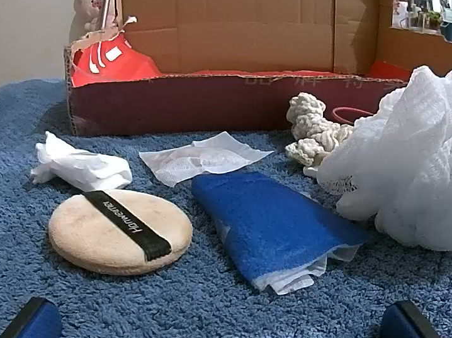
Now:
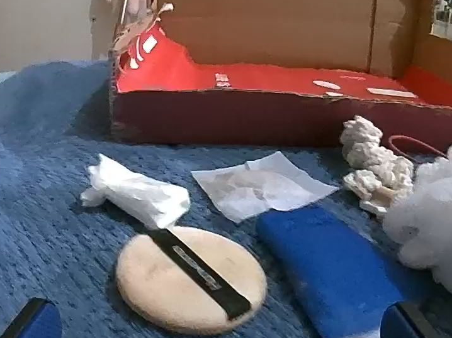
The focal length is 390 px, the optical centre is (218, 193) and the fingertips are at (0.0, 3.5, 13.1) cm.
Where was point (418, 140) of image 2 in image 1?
[363, 110]
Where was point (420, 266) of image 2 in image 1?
[361, 217]
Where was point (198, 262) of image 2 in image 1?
[124, 213]
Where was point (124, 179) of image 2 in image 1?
[68, 154]
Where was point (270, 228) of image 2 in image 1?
[201, 186]
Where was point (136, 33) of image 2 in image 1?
[96, 40]
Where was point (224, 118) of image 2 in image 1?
[173, 106]
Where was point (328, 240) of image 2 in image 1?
[259, 193]
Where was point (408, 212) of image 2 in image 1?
[340, 159]
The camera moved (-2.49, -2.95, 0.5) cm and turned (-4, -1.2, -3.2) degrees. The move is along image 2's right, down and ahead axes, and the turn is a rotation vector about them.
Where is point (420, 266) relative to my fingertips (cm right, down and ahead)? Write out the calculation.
Match in image 1: (361, 217)
Lens distortion: too large to triangulate
Depth ≈ 14.4 cm
Right of the camera ≈ 8.4 cm
Down from the camera ≈ 3.0 cm
Offset = (right, down, depth) - fingertips = (8.4, 3.0, 14.4) - (0.0, 3.5, 13.1) = (8.4, -0.5, 1.3) cm
Between the fingers? no
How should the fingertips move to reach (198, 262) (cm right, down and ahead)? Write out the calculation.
Match in image 1: (124, 213)
Lens distortion: small
With the camera's turn undone = (124, 213) rotated by (4, 1.2, 3.2) degrees = (132, 181)
Disparity in y = 181 - 262 = -81 px
Pixels from centre = 181 - 193 = -12 px
Depth = (focal length * move down - pixels from centre * move ahead) / disparity = (390 * (-2.95) - (-12) * 0.5) / (-81) = (-1150.5 - (-6)) / (-81) = -1144.5 / (-81) = 14.1 cm
Right of the camera = (x - centre x) * depth / focal length = (198 - 218) * 14.1 / 390 = -0.7 cm
Down from the camera = (y - centre y) * depth / focal length = (262 - 193) * 14.1 / 390 = 2.5 cm
Offset = (right, down, depth) - fingertips = (-0.7, 2.5, 14.1) - (0.0, 3.5, 13.1) = (-0.7, -1.0, 1.0) cm
Between the fingers? maybe
